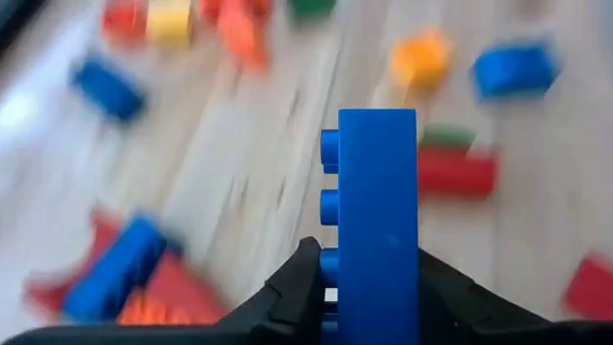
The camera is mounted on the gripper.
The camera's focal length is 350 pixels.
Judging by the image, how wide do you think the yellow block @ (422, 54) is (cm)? About 4.3 centimetres.
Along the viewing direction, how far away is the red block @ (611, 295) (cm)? About 17.1 centimetres.
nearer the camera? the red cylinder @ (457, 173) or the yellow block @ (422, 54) The red cylinder.
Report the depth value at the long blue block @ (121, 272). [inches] About 7.6 inches.
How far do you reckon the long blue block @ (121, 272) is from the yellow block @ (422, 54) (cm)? About 24.4 centimetres.
